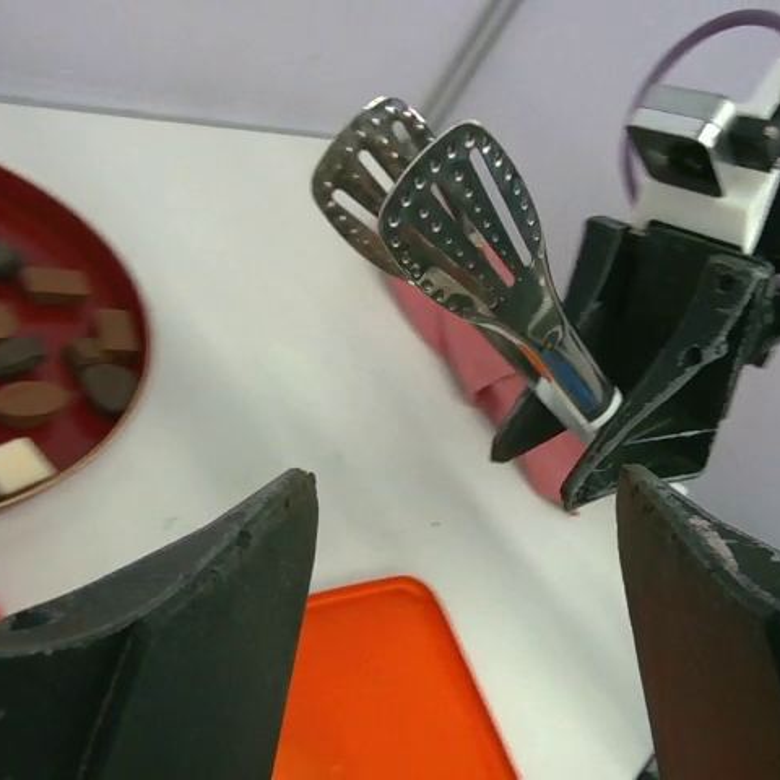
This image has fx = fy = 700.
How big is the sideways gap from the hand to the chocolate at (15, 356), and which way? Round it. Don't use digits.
left by twenty-seven centimetres
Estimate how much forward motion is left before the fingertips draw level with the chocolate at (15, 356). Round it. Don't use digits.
twenty centimetres
